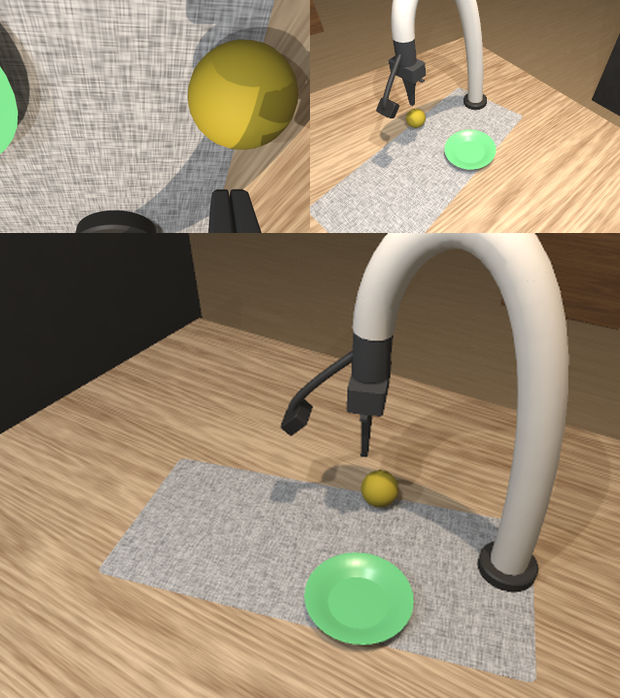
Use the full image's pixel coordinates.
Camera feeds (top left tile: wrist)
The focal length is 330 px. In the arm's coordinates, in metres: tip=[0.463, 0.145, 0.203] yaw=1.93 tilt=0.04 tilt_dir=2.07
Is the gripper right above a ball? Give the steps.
Ball: pixel (242, 94)
Where the gripper would land: (198, 25)
Offset right in the picture ≈ 0.018 m
Offset up in the picture ≈ -0.009 m
Picture right, in the arm's axes = (cos(yaw), sin(yaw)) = (cos(1.93), sin(1.93)) = (-0.352, 0.936)
Picture up, in the arm's axes = (-sin(yaw), cos(yaw)) = (-0.936, -0.352)
Move = offset right · picture right + offset up · picture up = 0.018 · (-0.352, 0.936) + (-0.009) · (-0.936, -0.352) = (0.002, 0.020) m
New position = tip + move = (0.463, 0.145) + (0.002, 0.020) = (0.465, 0.165) m
Length of the move = √(0.002² + 0.020²) = 0.02010 m
Lined up (within 0.02 m)? 0.02010 ≥ 0.02, so no
